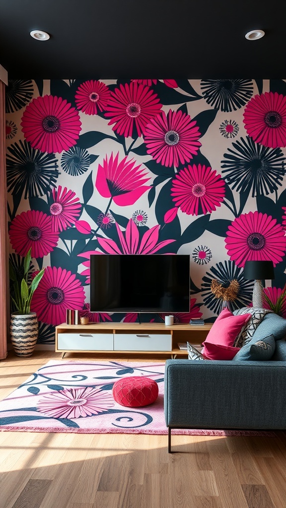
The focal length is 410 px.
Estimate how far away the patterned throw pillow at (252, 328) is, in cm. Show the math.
Edges: (264, 308), (235, 346)
Actual span ≈ 36.2 cm
Span in pixels = √((264 - 235)² + (346 - 308)²) = 48 px
Distance = focal length · actual span / span in pixels = 410 · 36.2 / 48 = 309.2 cm
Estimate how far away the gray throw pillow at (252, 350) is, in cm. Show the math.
Edges: (232, 360), (275, 344)
Actual span ≈ 26.5 cm
Span in pixels = √((275 - 232)² + (360 - 344)²) = 46 px
Distance = focal length · actual span / span in pixels = 410 · 26.5 / 46 = 236.2 cm
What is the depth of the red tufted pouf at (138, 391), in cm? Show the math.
Edges: (112, 391), (158, 391)
Actual span ≈ 33.5 cm
Span in pixels = 158 - 112 = 46 px
Distance = focal length · actual span / span in pixels = 410 · 33.5 / 46 = 298.6 cm
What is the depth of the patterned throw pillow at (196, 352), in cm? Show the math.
Edges: (188, 358), (207, 358)
Actual span ≈ 12.3 cm
Span in pixels = 207 - 188 = 19 px
Distance = focal length · actual span / span in pixels = 410 · 12.3 / 19 = 265.4 cm
